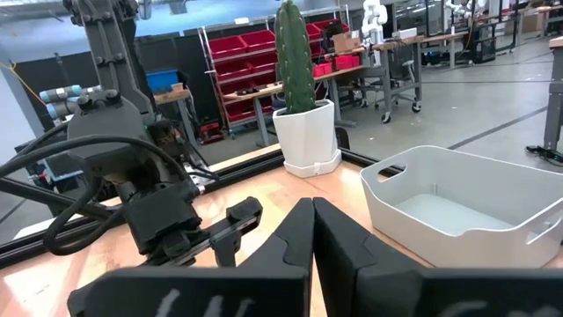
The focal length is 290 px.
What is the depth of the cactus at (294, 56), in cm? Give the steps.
Physical size ≈ 6.4 cm
Edge pixels: (278, 59), (310, 54)
Size in the image = √((310 - 278)² + (59 - 54)²) = 32 px
Distance from the camera = focal length × physical size / size in the image = 290 × 6.4 / 32 = 58.0 cm
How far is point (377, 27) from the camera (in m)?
3.248
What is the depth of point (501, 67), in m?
5.037
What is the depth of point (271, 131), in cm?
402.5
